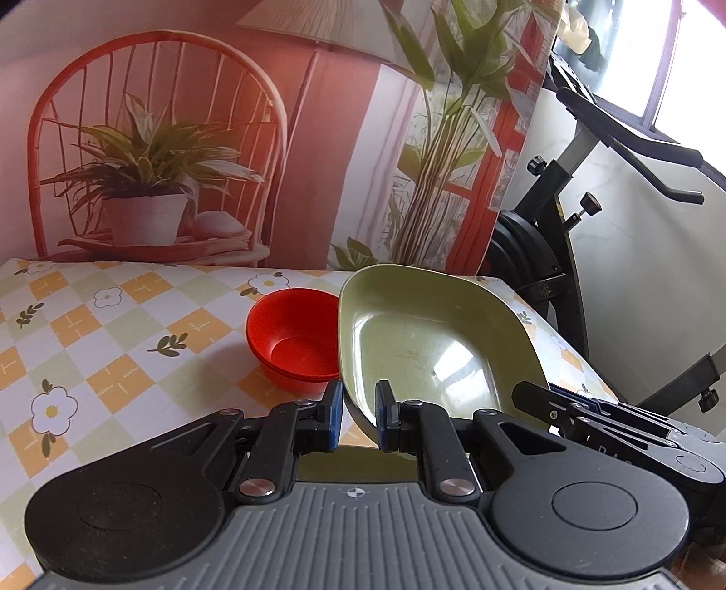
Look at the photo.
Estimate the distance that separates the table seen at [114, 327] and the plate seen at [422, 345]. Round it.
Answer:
13 inches.
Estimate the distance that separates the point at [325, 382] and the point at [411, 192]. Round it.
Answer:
18 inches.
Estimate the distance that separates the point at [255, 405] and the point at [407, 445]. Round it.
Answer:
9 inches.
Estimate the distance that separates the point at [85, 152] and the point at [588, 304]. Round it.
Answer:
51 inches.
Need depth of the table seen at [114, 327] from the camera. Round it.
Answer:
13 inches.
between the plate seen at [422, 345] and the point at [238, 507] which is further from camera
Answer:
The plate seen at [422, 345].
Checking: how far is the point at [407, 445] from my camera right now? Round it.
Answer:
4 inches.
